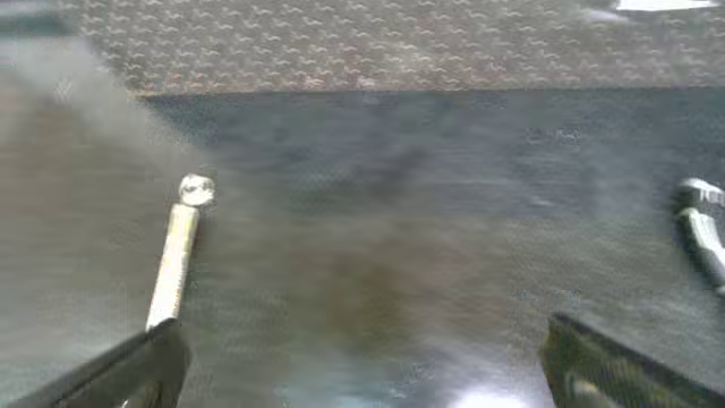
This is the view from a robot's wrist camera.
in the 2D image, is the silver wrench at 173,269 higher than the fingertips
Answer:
yes
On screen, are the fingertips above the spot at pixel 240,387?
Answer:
yes
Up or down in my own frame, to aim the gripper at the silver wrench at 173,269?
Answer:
down
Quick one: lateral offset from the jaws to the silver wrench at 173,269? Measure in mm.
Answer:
164 mm left
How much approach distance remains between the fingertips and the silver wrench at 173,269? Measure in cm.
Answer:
about 18.5 cm
